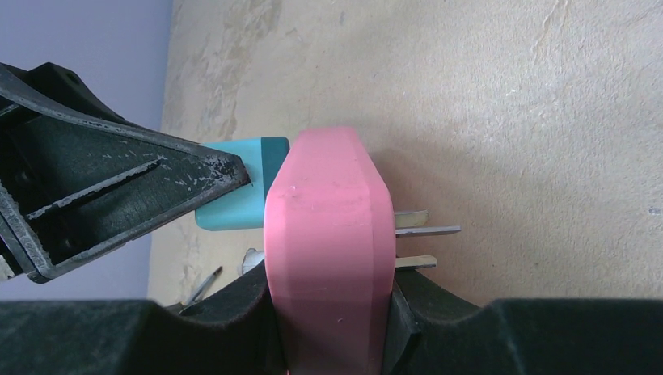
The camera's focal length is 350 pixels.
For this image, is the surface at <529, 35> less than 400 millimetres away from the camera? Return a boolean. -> True
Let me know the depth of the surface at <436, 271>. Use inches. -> About 6.8 inches.
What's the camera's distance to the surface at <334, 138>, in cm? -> About 13.8 centimetres.
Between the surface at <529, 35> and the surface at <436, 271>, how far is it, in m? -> About 0.115 metres.
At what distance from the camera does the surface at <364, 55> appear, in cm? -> About 23.1 centimetres.
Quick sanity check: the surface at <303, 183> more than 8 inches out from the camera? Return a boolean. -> False
